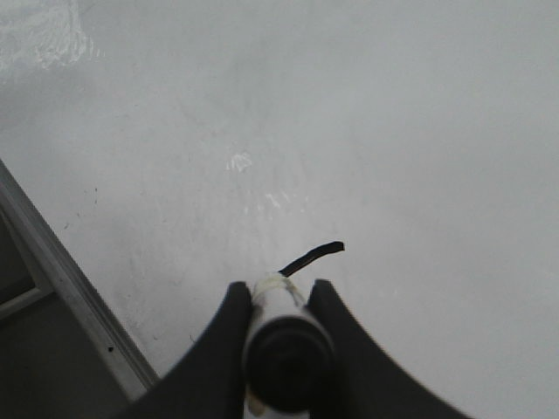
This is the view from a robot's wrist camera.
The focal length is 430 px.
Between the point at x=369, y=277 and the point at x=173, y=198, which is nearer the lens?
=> the point at x=369, y=277
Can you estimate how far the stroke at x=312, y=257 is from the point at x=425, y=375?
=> roughly 6.3 centimeters
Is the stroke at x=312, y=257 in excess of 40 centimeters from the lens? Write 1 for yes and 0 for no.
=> 0
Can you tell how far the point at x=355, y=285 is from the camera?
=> roughly 17.8 centimeters
